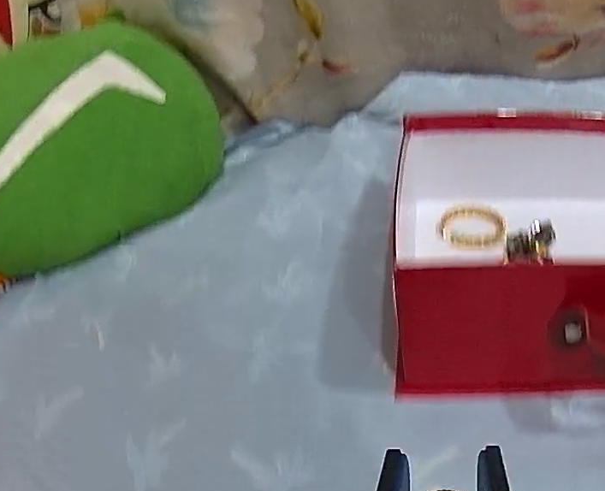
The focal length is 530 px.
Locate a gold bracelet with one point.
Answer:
[473,226]

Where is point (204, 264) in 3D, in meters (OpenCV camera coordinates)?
(-0.087, 0.015, 0.461)

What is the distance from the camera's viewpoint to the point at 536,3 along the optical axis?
0.51 meters

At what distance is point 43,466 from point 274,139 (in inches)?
18.64

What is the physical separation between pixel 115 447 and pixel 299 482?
12.6cm

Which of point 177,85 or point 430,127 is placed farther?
point 177,85

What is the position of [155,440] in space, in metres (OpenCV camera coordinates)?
(-0.096, 0.114, 0.301)

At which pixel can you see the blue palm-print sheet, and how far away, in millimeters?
(99,440), 309 millimeters

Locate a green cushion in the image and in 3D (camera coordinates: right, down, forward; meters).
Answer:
(74, 162), at (-0.241, -0.092, 0.511)

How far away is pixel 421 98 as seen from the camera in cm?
58.0

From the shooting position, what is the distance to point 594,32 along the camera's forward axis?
507 mm

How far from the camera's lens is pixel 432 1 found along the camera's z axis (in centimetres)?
53.9

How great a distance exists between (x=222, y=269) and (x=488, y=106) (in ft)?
1.11

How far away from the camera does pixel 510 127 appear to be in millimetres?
437

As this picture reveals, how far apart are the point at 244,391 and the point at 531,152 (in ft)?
1.06

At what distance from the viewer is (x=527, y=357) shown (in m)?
0.27

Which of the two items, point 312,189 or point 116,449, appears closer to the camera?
point 116,449

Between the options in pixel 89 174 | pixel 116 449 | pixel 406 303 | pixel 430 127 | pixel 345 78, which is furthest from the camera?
pixel 345 78

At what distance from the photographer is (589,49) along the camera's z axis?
0.52 metres

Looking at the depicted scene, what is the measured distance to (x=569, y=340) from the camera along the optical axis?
0.25 m
